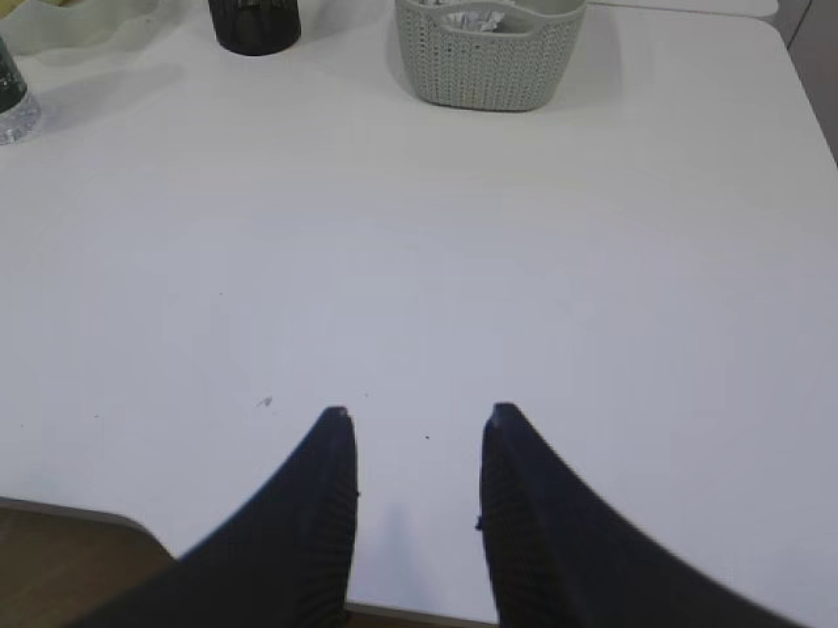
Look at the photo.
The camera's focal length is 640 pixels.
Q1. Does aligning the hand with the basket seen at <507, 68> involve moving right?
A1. Yes

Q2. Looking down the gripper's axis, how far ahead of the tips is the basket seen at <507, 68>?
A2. About 43 centimetres

